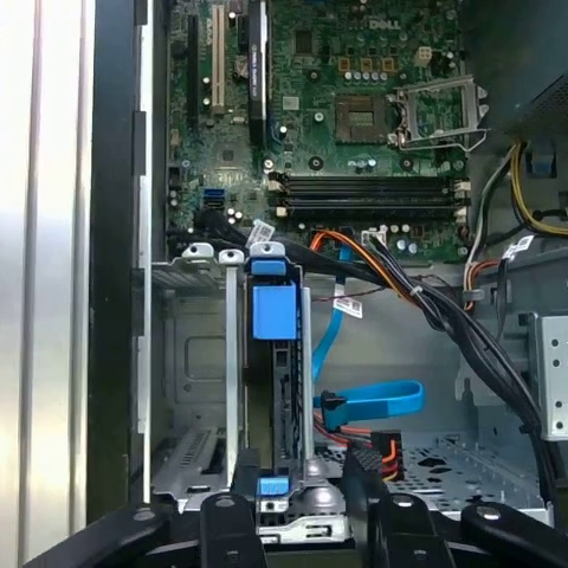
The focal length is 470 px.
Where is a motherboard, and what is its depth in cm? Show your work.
Location: (323, 115)
Endpoints: (169, 128), (478, 132)
Size in the image = sqrt((478 - 169)^2 + (132 - 128)^2) = 309 px
Actual size ≈ 24.4 cm
Distance from the camera = focal length * actual size / size in the image = 470 * 24.4 / 309 = 37.1 cm
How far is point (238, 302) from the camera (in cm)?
23.9
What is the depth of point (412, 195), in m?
0.377
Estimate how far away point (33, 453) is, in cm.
37.2
